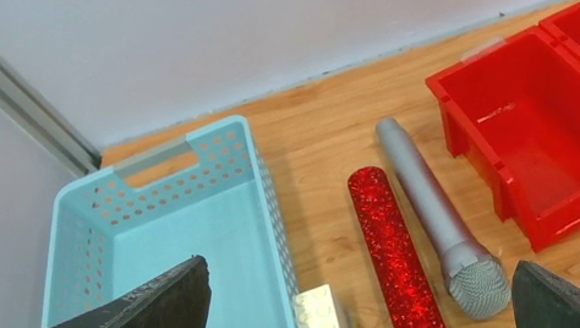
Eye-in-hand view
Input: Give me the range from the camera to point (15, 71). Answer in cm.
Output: 65.6
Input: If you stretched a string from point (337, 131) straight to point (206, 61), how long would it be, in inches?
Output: 7.3
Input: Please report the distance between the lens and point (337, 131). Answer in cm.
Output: 59.5
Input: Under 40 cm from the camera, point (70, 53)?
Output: No.
